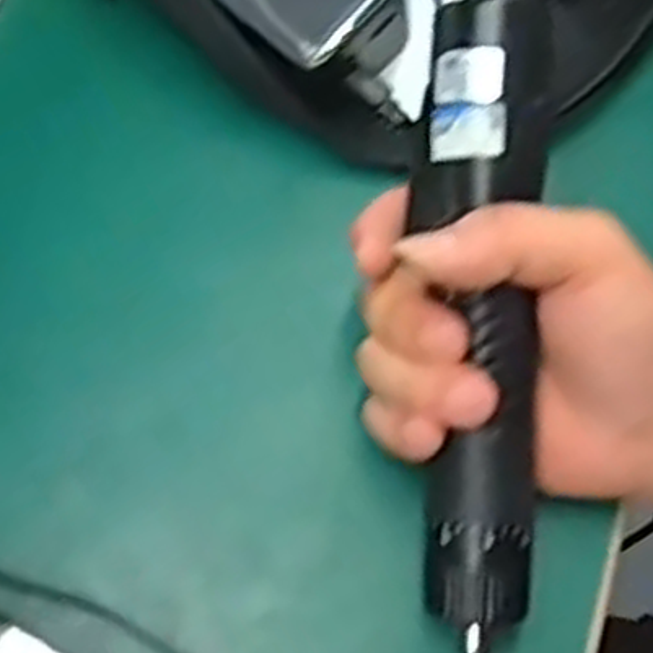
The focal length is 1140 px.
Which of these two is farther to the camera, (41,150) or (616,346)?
(41,150)

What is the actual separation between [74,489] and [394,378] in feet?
0.412

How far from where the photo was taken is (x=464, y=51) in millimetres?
359

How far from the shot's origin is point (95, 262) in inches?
17.17

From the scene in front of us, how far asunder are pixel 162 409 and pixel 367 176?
11.8 cm

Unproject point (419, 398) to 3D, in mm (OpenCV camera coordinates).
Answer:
(28, 22, 356)

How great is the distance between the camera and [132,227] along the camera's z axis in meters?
0.441

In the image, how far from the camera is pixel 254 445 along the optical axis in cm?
41.4

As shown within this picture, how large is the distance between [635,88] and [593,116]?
0.068 feet

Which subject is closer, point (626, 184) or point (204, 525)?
point (204, 525)

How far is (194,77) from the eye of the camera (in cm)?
45.6

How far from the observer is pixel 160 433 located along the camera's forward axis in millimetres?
415

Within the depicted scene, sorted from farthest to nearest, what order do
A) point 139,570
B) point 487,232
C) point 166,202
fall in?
point 166,202, point 139,570, point 487,232

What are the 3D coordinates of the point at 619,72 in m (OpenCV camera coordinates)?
(0.120, -0.104, 0.464)

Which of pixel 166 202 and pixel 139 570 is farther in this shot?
pixel 166 202

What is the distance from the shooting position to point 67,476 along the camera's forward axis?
40.6 cm

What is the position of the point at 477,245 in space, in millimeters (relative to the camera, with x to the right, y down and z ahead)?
(45, -24, 338)

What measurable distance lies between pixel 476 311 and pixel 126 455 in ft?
0.452

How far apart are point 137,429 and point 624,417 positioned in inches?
6.67

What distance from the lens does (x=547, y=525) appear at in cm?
41.4

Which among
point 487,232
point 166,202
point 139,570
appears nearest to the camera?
point 487,232

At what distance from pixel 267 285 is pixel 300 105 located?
0.234 ft

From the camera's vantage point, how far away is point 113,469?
40.8 centimetres
